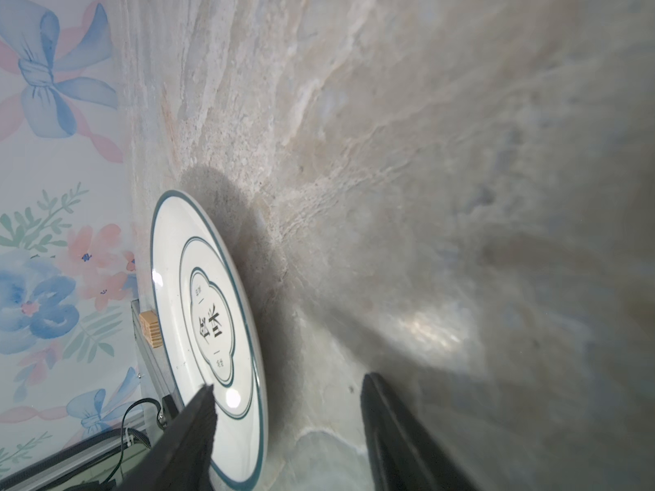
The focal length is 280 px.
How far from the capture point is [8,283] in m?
0.33

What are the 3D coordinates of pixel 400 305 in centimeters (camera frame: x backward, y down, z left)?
(-8.5, 1.7, -2.1)

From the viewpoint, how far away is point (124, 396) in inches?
20.33

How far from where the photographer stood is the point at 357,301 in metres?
0.10

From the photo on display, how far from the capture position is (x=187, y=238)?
0.18 meters

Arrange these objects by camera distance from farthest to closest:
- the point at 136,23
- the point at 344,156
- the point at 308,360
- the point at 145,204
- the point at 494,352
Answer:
the point at 145,204 > the point at 136,23 > the point at 308,360 > the point at 344,156 > the point at 494,352

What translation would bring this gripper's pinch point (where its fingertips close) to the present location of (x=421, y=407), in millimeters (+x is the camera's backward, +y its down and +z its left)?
(7, -5, -41)

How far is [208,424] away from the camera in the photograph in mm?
78

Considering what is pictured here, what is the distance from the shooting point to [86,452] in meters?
0.47

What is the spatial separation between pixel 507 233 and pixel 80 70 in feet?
1.63

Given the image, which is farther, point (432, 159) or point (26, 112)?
point (26, 112)

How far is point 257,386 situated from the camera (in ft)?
0.38

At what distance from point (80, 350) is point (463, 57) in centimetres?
62.8

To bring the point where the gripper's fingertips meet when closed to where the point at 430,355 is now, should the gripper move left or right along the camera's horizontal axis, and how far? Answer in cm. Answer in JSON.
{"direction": "right", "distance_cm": 4.2}

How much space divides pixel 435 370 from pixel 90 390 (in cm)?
65.0

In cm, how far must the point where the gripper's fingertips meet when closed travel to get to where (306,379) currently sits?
3.0

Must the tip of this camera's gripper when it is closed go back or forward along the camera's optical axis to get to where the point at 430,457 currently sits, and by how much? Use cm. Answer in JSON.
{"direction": "back", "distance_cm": 2.6}

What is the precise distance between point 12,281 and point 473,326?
551mm

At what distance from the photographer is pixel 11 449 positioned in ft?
1.30

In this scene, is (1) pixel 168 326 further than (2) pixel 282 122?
Yes

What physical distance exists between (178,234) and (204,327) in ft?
0.21

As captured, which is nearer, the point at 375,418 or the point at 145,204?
the point at 375,418

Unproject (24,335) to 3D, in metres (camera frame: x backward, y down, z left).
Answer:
(-0.365, 0.131, 0.465)

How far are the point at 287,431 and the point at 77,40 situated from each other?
1.590ft

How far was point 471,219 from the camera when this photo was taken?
6.9 cm

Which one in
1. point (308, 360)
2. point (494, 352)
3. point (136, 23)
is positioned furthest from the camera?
point (136, 23)

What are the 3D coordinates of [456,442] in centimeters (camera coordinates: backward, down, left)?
(-8.0, 5.0, -3.4)
